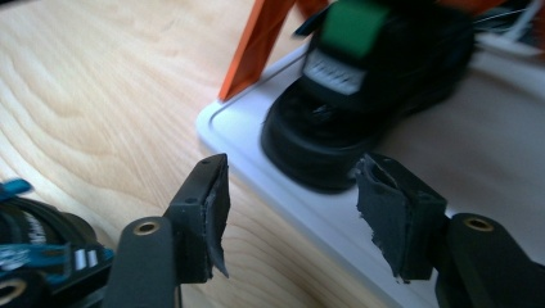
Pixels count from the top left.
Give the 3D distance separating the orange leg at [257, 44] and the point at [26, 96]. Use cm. Estimated: 19.1 cm.
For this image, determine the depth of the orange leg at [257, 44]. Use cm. 19.5 cm from the camera.
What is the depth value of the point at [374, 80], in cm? It's 12.0 cm away.
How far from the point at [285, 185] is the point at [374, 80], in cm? roughly 7.7 cm
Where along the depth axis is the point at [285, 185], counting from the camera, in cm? About 16.5 cm.
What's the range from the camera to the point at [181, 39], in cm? Approximately 27.4 cm.
